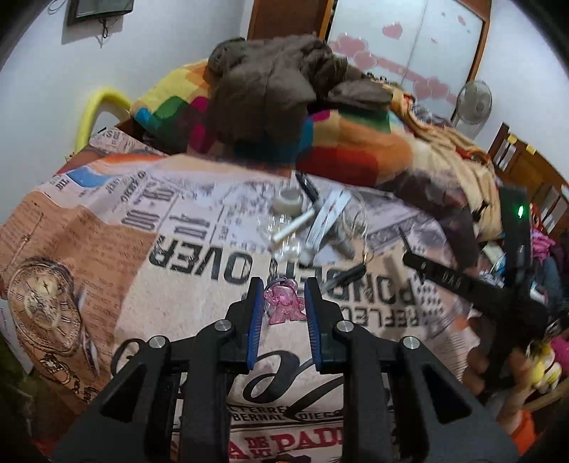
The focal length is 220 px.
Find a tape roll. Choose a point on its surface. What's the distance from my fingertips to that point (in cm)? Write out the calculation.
Where the fingertips would meet: pixel (284, 286), depth ~ 13.1 cm
Tape roll: pixel (287, 203), depth ~ 27.6 cm
Forward = object depth - fingertip depth = 27.6 - 13.1 = 14.5 cm
Right of the fingertips ~ 0.3 cm
Down from the fingertips ~ -6.8 cm
Straight-line distance = sqrt(forward**2 + right**2 + down**2) = sqrt(14.5**2 + 0.3**2 + (-6.8)**2) = 16.0 cm
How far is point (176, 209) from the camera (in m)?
0.27
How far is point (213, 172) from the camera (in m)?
0.34
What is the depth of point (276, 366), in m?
0.17
